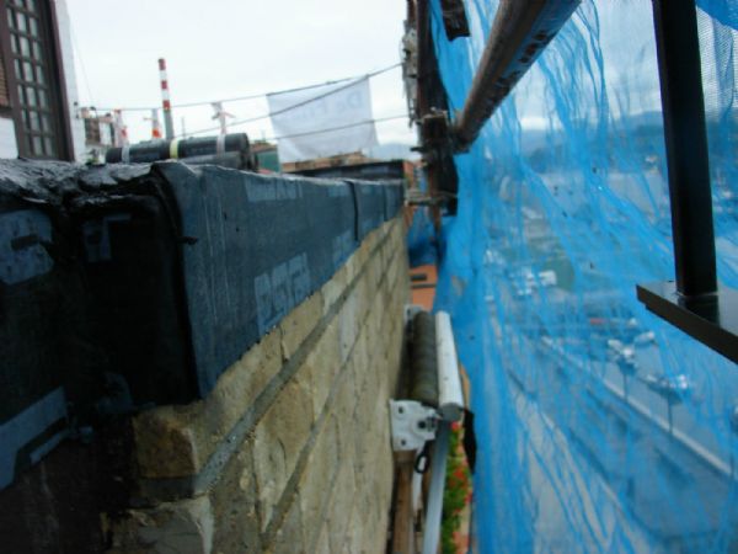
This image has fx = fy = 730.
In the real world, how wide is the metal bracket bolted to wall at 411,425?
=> Approximately 14 cm
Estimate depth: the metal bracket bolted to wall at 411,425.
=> Approximately 235 cm
